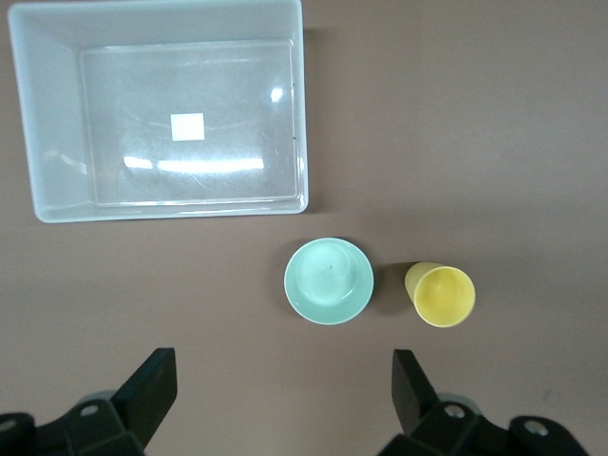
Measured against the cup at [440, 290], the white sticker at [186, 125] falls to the left in the image.
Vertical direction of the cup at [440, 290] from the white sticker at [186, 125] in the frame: down
